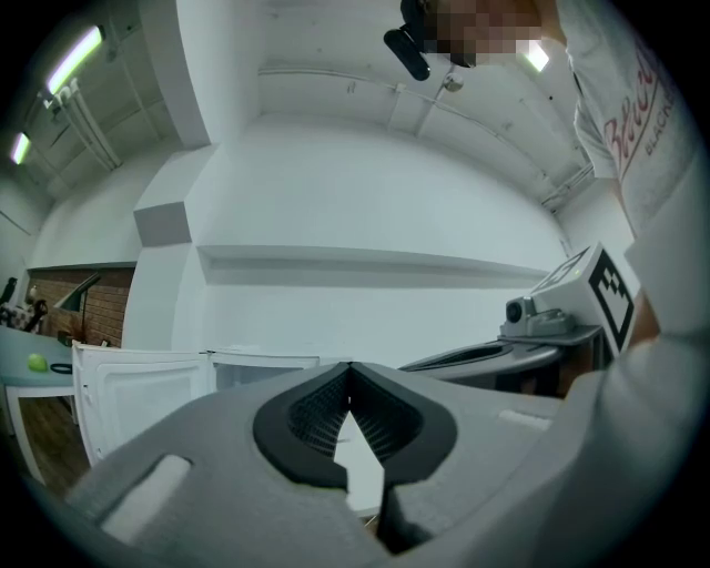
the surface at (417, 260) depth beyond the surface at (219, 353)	574mm
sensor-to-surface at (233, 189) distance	820mm
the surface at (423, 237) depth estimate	939mm
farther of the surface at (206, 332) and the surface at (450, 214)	The surface at (450, 214)
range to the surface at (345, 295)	899mm
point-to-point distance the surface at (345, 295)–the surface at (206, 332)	774mm
